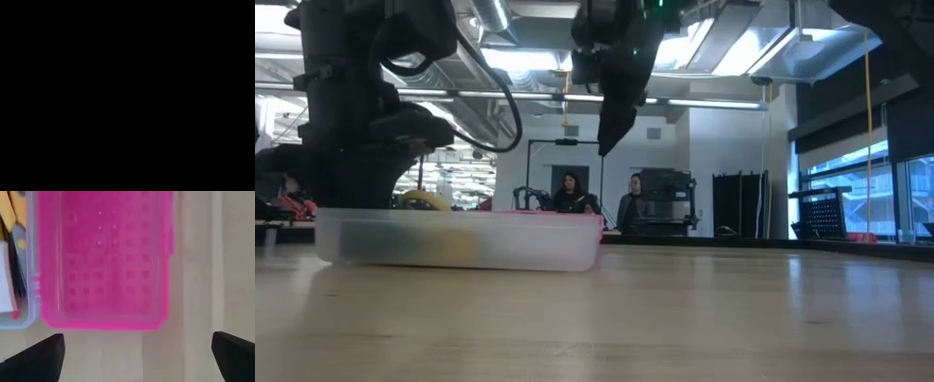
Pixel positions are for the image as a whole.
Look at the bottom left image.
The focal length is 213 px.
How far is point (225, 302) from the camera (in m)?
0.241
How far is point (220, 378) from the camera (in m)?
0.243
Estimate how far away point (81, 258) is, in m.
0.241
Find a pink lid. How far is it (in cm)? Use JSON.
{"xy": [102, 264], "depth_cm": 23.6}
